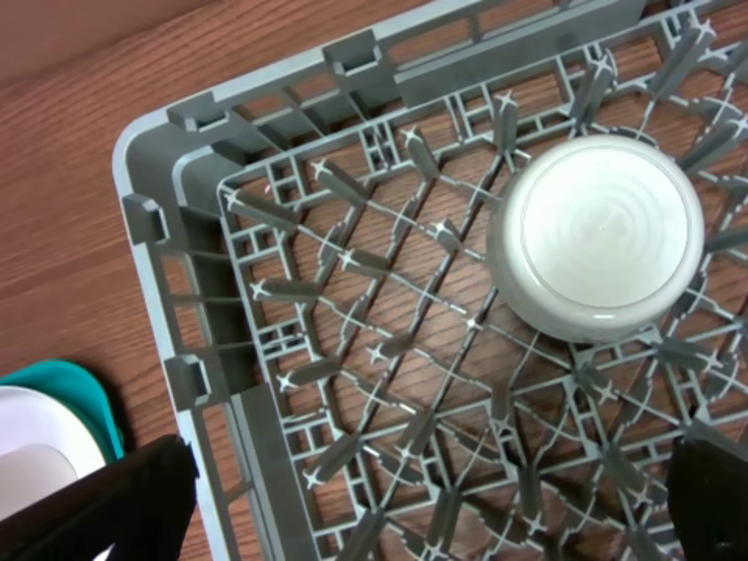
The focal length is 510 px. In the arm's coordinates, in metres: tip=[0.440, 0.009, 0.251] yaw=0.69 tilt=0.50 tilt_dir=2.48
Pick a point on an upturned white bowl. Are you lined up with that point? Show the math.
Upturned white bowl: pixel (599, 234)
Spot straight below the gripper: (476, 352)
Offset right in the picture ≈ 0.064 m
Offset up in the picture ≈ 0.066 m
Picture right, in the arm's axes = (cos(yaw), sin(yaw)) = (cos(0.69), sin(0.69)) = (0.771, 0.637)
Picture up, in the arm's axes = (-sin(yaw), cos(yaw)) = (-0.637, 0.771)
Move = offset right · picture right + offset up · picture up = 0.064 · (0.771, 0.637) + 0.066 · (-0.637, 0.771) = (0.007, 0.092) m
Goal = tip + move = (0.440, 0.009) + (0.007, 0.092) = (0.447, 0.101) m
Length of the move = √(0.007² + 0.092²) = 0.092 m
Lined up (within 0.02 m)? 0.092 ≥ 0.02, so no
